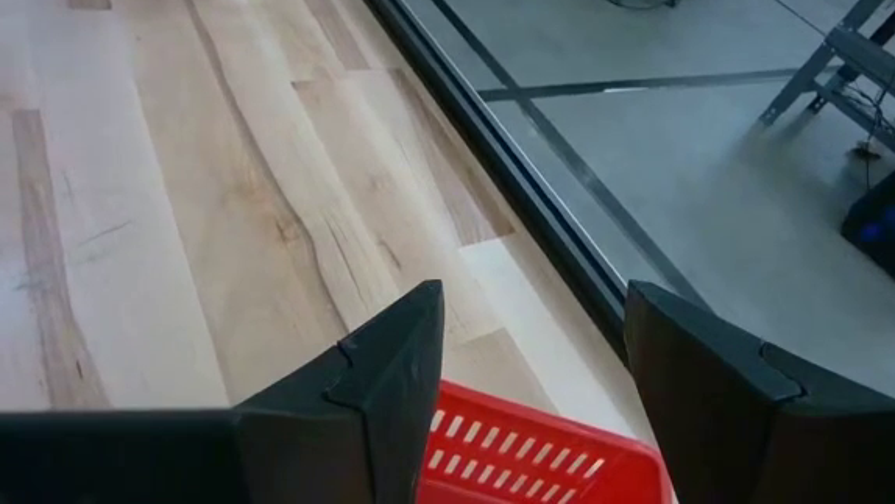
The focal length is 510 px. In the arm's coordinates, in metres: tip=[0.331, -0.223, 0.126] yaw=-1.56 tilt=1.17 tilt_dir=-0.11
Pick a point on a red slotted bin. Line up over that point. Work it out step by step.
Red slotted bin: at (515, 450)
Going straight down, the gripper lands at: (422, 501)
Gap right in the picture ≈ 0.026 m
Gap up in the picture ≈ 0.010 m
Picture right, in the arm's axes = (cos(yaw), sin(yaw)) = (cos(-1.56), sin(-1.56)) = (0.011, -1.000)
Picture up, in the arm's axes = (-sin(yaw), cos(yaw)) = (1.000, 0.011)
Move = gap right * picture right + gap up * picture up = 0.026 * (0.011, -1.000) + 0.010 * (1.000, 0.011) = (0.010, -0.026) m
New position = tip + move = (0.331, -0.223) + (0.010, -0.026) = (0.341, -0.249) m
Length of the move = sqrt(0.010^2 + (-0.026)^2) = 0.028 m
Lined up before the move (within 0.02 m)? 0.028 >= 0.02, so no
